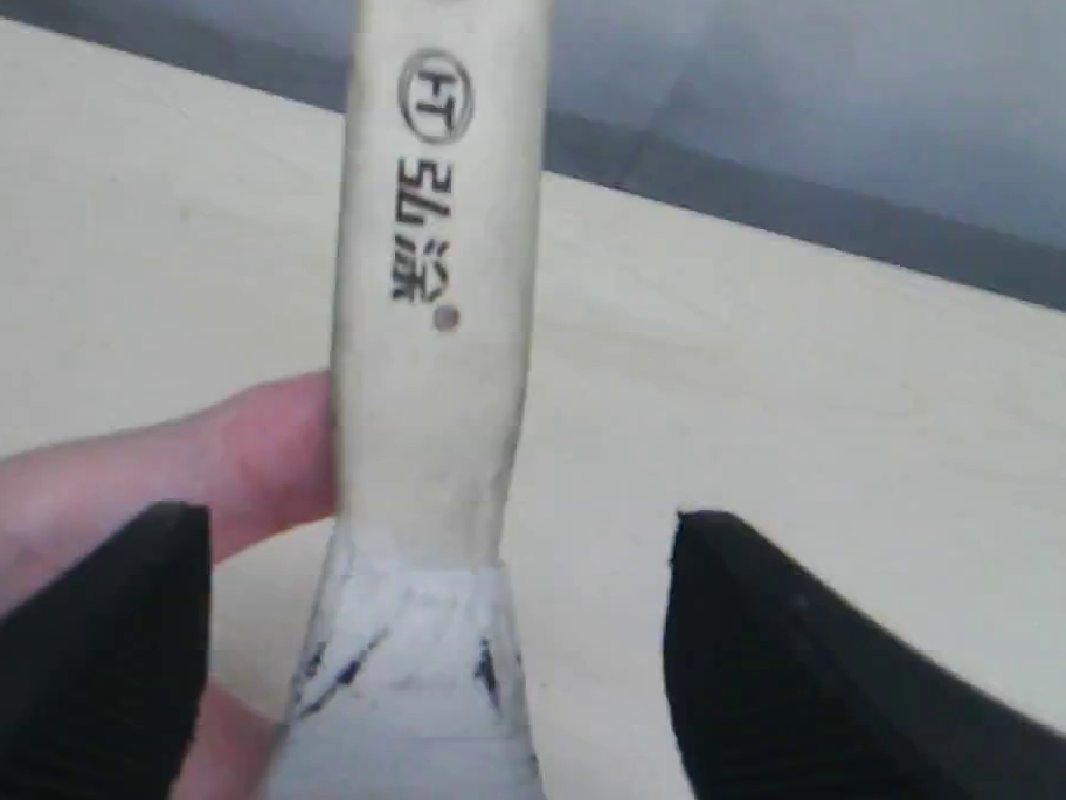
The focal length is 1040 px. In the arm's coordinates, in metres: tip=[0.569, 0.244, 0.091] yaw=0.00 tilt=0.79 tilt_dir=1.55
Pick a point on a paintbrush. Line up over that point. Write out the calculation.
Paintbrush: pixel (447, 271)
Going straight down, the gripper lands at: (442, 582)
Error right in the image ~ -0.001 m
Error up in the image ~ 0.028 m
Image right, in the arm's axes = (cos(yaw), sin(yaw)) = (cos(0.00), sin(0.00)) = (1.000, 0.000)
Image up, in the arm's axes = (-sin(yaw), cos(yaw)) = (0.000, 1.000)
Move = error right * image right + error up * image up = -0.001 * (1.000, 0.000) + 0.028 * (0.000, 1.000) = (-0.001, 0.028) m
Target = tip + move = (0.569, 0.244) + (-0.001, 0.028) = (0.568, 0.272) m
Length of the move = sqrt((-0.001)**2 + 0.028**2) = 0.028 m
Lined up before the move (within 0.02 m)? 0.028 >= 0.02, so no
